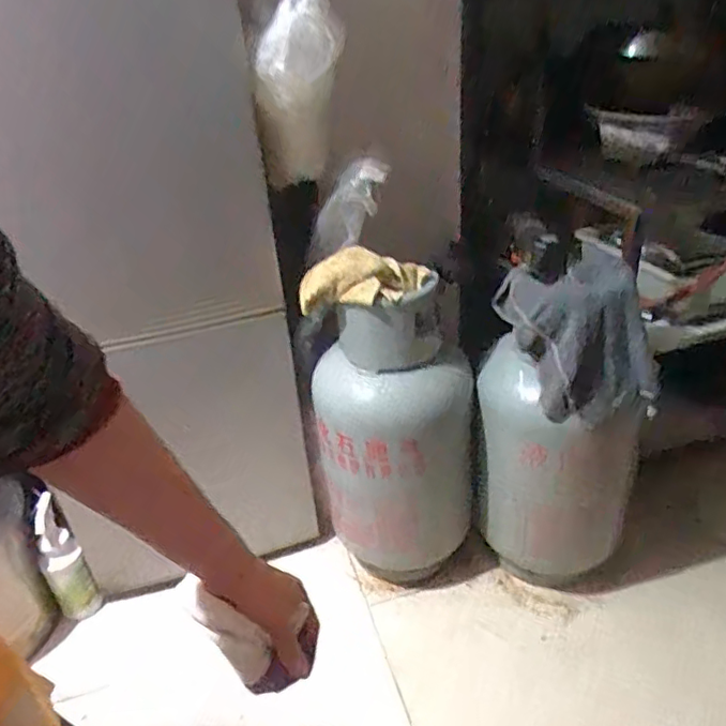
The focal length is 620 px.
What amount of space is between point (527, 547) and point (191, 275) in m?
0.89

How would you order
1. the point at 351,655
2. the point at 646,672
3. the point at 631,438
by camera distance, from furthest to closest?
the point at 351,655
the point at 646,672
the point at 631,438

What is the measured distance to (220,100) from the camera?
102.0 cm

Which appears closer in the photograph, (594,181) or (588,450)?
(588,450)

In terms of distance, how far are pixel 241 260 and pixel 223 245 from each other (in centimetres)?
4.3

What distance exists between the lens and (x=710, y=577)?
4.215ft

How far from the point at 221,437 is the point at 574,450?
0.78 metres

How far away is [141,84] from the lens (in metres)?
1.04

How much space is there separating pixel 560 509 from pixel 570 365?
1.133 ft

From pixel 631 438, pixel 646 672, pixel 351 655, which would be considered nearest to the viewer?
pixel 631 438

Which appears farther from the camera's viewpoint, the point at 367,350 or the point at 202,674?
the point at 202,674

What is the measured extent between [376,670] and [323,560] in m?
0.26

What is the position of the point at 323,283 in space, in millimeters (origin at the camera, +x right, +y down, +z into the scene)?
(-67, -137, 1068)

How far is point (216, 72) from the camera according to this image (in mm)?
991

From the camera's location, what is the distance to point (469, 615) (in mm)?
1304

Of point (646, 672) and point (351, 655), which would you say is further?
point (351, 655)

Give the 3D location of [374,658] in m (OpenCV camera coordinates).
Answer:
(0.023, 0.605, 1.275)

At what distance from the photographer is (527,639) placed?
1.25 m

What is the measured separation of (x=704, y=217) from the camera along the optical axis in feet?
4.16

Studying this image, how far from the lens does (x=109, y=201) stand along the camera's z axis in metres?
1.16

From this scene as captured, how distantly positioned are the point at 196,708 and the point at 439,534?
620mm

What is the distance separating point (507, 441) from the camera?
1194 mm

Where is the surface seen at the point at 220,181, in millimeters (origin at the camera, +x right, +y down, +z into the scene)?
(-252, -320, 1096)
